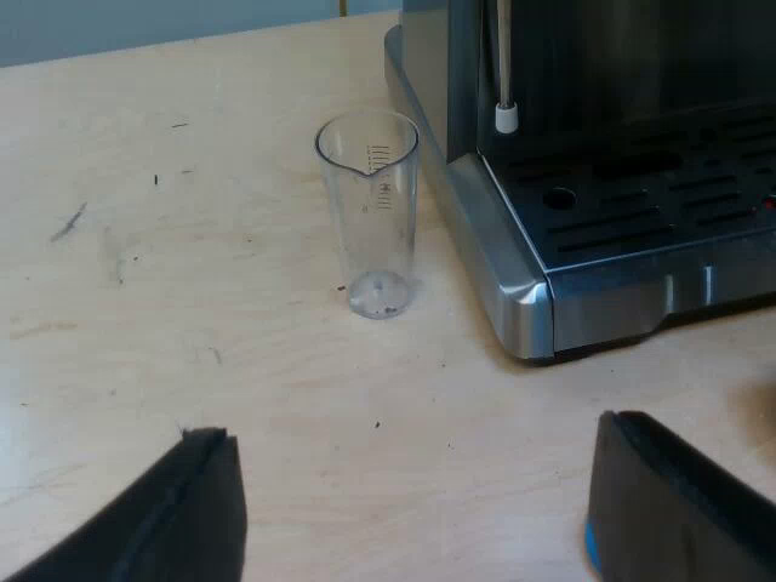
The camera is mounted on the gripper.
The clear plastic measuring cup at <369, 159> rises 11.3 cm from the table.
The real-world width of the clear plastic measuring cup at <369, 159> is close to 4.6 cm.
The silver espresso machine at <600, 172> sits 43.3 cm from the camera.
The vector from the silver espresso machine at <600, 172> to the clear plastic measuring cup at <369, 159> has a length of 13.9 cm.
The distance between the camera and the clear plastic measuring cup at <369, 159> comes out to 39.6 cm.
